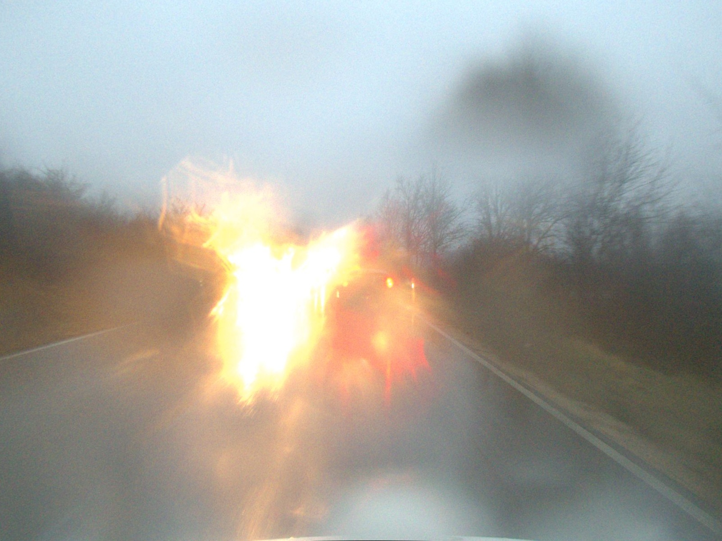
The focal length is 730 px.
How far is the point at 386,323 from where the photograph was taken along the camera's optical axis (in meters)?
18.1

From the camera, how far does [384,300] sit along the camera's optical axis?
18.2 m

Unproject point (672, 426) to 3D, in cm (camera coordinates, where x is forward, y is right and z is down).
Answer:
(735, 316, 151)

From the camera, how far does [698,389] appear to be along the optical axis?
33.8ft

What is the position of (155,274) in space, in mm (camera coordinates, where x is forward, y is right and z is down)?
(37655, -10594, 208)

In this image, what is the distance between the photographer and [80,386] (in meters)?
9.20

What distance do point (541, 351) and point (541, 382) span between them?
13.9 feet

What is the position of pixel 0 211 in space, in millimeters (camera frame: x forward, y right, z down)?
(23798, -11725, -1836)

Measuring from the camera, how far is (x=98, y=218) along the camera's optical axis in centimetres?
3240

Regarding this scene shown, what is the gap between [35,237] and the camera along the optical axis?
24334 mm

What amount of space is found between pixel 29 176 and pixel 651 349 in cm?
2109

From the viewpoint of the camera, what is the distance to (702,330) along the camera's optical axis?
12.1 metres

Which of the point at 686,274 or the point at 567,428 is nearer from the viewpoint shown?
the point at 567,428

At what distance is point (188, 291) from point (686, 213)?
872 inches

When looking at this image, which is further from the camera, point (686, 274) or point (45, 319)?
point (45, 319)

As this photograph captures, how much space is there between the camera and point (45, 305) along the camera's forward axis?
21.0m

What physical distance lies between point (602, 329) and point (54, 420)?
1238cm

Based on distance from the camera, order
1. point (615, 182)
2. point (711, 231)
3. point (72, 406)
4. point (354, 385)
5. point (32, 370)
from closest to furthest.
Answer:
1. point (72, 406)
2. point (32, 370)
3. point (711, 231)
4. point (354, 385)
5. point (615, 182)

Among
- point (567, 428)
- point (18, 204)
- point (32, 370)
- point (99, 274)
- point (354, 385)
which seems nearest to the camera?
point (567, 428)

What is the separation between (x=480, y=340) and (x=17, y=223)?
16136mm

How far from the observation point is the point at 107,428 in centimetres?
683

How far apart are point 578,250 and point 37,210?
60.7ft
